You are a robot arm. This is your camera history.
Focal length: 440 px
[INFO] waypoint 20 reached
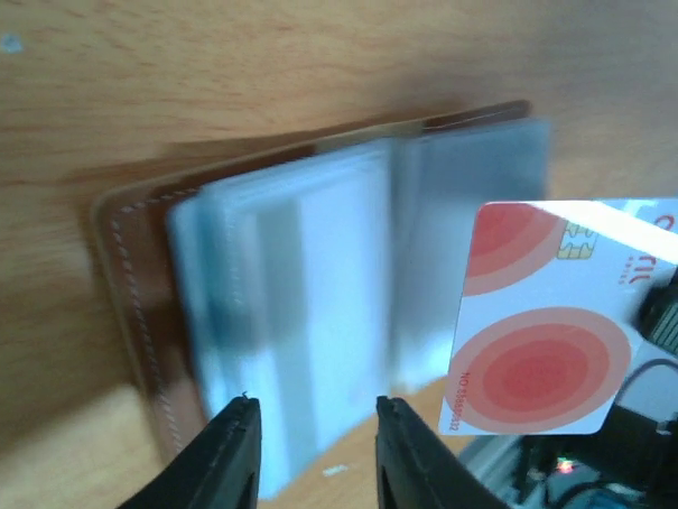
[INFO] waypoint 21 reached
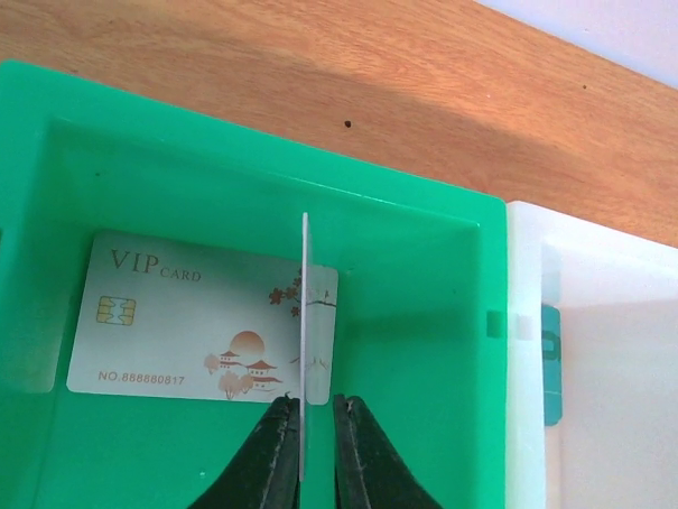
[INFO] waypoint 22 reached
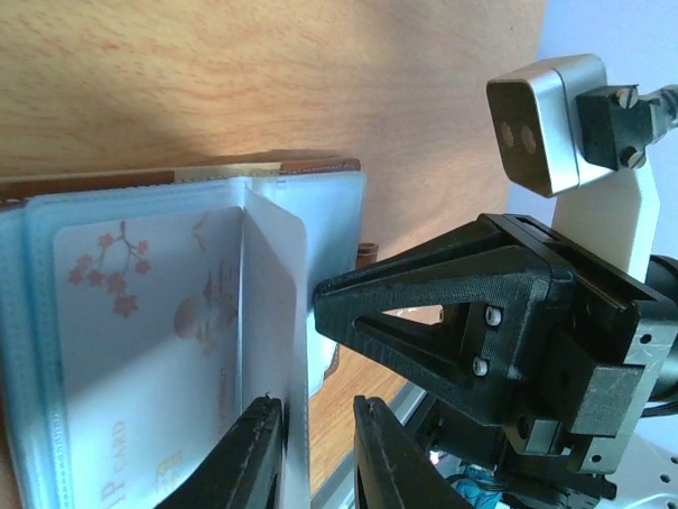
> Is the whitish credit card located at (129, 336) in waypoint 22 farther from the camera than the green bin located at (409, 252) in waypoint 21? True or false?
False.
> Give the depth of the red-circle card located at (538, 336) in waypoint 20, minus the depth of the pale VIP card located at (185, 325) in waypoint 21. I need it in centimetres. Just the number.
-2.8
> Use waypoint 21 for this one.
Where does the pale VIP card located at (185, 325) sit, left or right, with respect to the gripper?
left
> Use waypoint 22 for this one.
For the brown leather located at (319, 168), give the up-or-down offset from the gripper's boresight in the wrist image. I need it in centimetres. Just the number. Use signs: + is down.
-3.2
